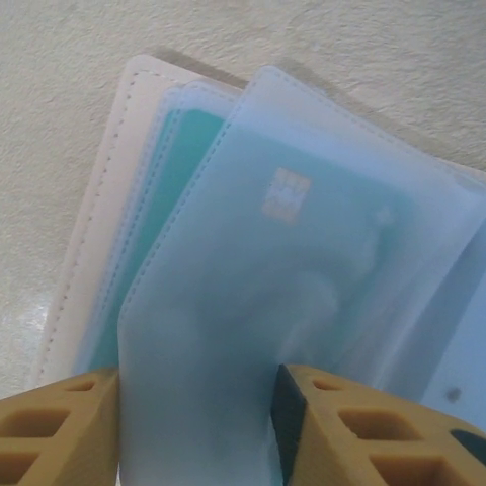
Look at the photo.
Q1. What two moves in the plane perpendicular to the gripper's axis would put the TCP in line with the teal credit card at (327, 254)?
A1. right: 0.028 m, then up: 0.029 m

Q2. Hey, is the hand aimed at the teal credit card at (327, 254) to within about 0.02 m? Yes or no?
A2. no

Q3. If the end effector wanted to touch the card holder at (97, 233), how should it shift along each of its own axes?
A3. left: 0.028 m, then up: 0.027 m, then forward: 0.025 m

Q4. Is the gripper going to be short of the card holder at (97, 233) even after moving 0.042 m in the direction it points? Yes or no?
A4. no

